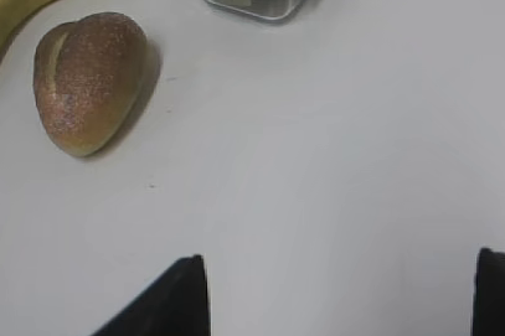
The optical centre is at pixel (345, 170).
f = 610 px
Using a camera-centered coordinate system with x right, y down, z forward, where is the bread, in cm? (-16.1, -7.0, 38.6)
